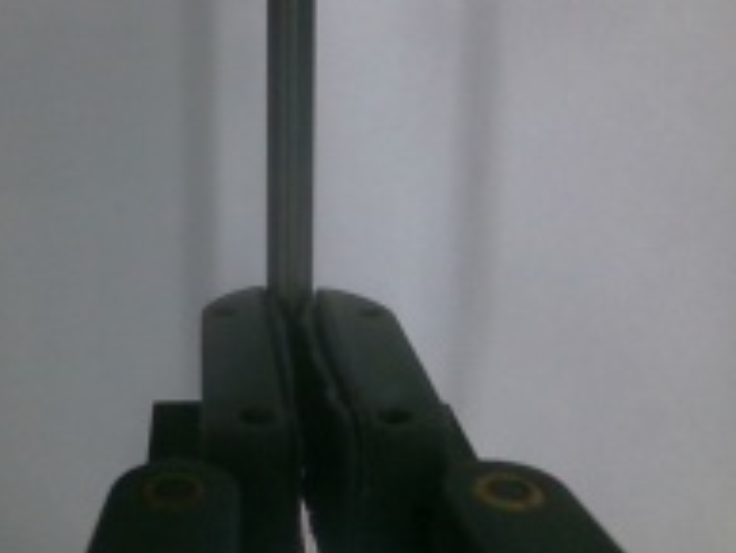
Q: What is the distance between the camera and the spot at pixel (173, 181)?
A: Maybe 15.5 cm.
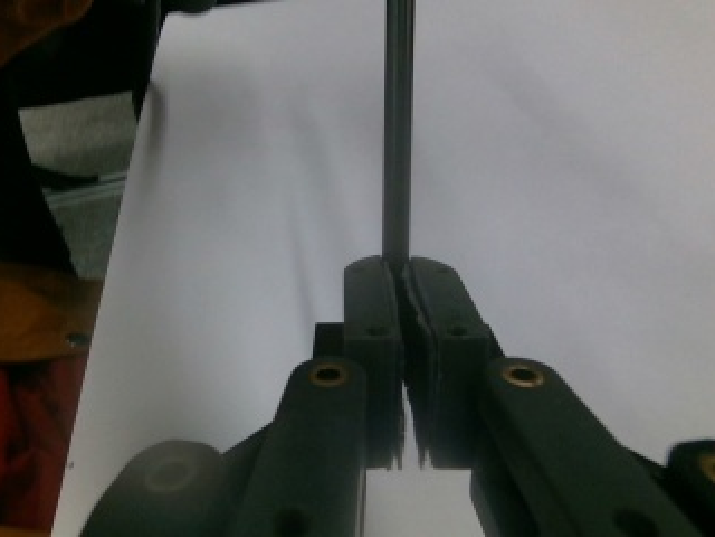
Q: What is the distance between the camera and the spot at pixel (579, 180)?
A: Maybe 26.3 cm.
